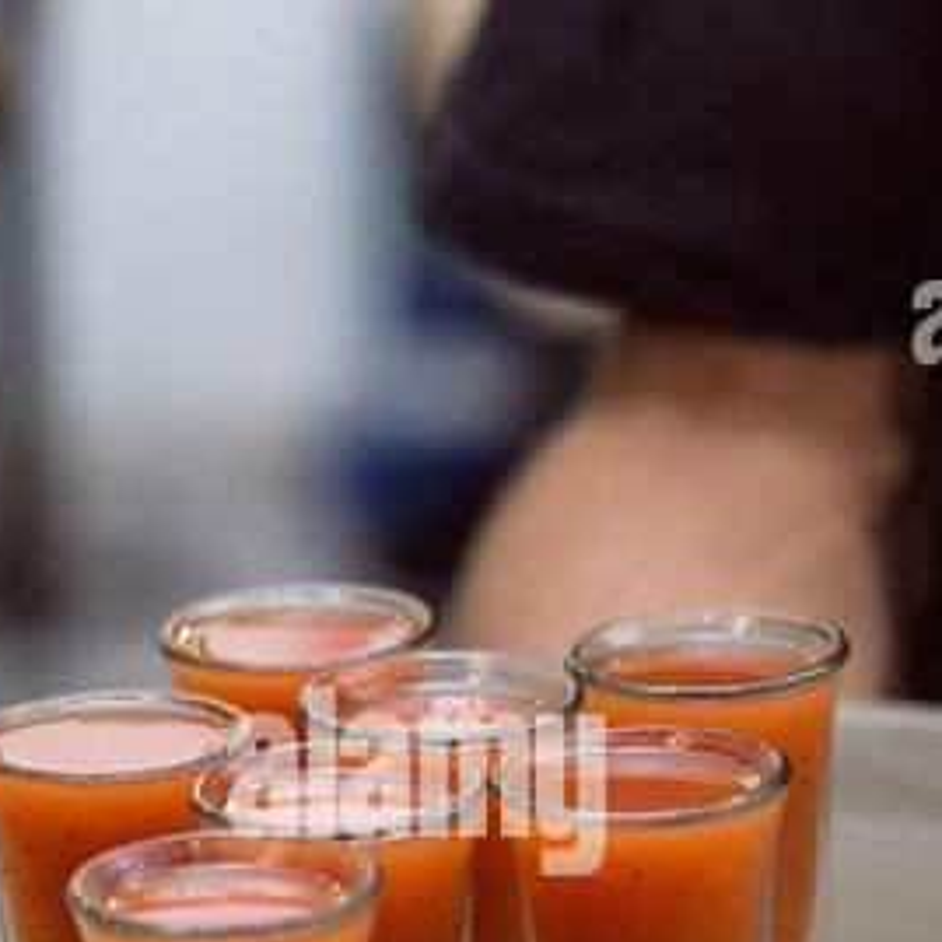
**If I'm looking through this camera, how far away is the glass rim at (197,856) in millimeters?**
820 millimetres

